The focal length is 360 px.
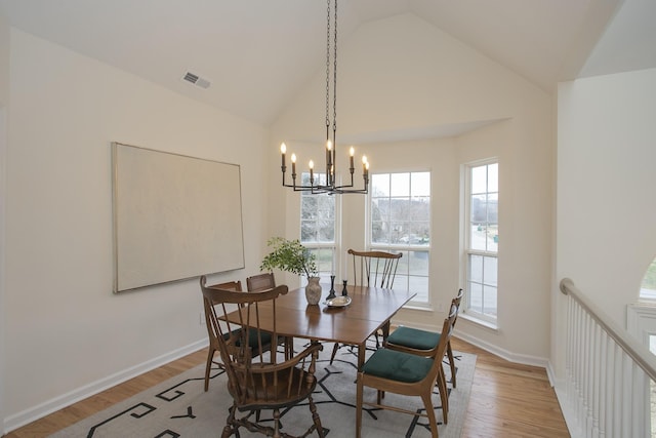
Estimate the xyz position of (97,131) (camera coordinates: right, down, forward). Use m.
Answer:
(-1.81, -0.69, 2.84)

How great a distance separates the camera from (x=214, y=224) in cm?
389

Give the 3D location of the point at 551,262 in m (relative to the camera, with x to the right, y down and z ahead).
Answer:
(2.05, 0.39, 3.30)

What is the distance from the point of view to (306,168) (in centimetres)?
477

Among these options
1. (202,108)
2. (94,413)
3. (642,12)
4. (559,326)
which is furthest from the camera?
(202,108)

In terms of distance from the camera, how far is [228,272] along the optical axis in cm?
414

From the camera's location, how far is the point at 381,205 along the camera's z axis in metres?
4.82

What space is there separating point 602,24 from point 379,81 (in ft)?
7.53

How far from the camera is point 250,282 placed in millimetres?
3072

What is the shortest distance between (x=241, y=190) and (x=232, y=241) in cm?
64

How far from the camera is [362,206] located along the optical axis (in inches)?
189

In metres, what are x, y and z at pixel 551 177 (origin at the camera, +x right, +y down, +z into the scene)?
(2.06, -0.38, 3.32)

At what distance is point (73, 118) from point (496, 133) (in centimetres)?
378

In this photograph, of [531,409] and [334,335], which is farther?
[531,409]

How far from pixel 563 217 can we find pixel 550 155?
687 mm

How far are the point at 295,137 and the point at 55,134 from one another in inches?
102

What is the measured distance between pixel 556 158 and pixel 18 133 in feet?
13.2

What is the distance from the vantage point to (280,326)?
89.6 inches

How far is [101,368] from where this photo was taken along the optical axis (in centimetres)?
288

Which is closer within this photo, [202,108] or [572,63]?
[572,63]

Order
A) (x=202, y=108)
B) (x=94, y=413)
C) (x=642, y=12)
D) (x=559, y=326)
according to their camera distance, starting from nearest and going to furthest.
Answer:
(x=642, y=12)
(x=94, y=413)
(x=559, y=326)
(x=202, y=108)

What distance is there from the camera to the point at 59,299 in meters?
2.62

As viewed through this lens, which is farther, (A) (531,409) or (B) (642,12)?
(A) (531,409)
